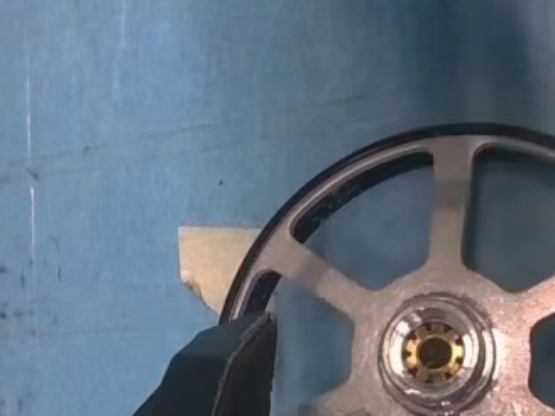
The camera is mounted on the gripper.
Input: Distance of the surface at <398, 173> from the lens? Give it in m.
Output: Roughly 0.140m.
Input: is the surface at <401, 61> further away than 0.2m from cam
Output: No.
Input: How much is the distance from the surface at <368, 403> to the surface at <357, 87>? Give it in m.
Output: Roughly 0.071m.
